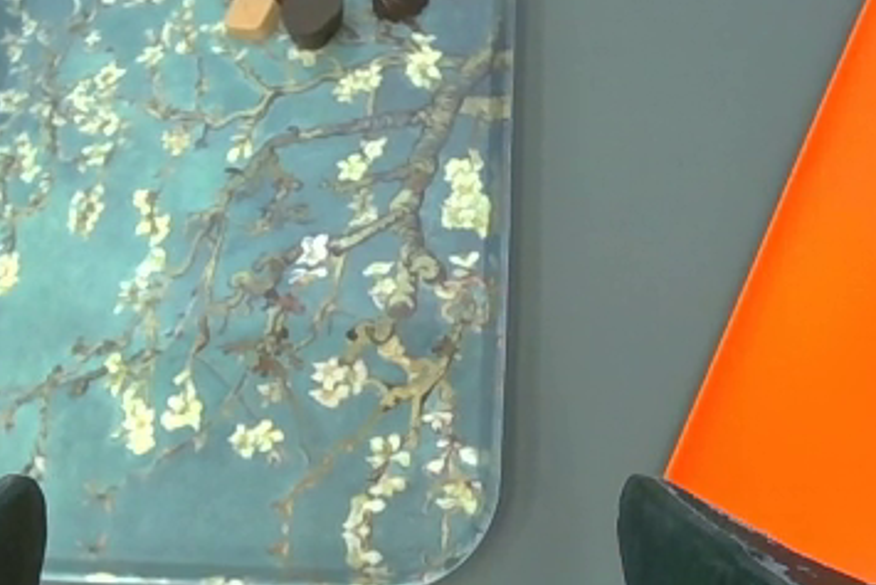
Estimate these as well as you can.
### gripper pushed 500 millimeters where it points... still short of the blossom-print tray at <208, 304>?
no

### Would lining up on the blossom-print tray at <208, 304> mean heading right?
no

